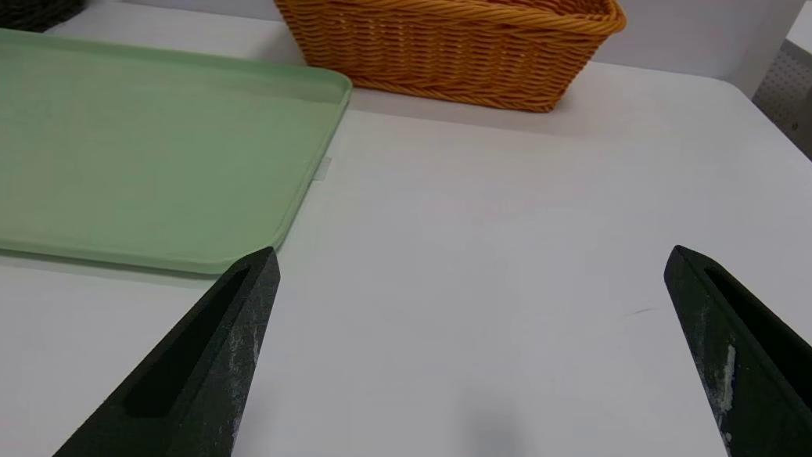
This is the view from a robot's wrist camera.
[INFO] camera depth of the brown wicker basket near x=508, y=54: 40cm
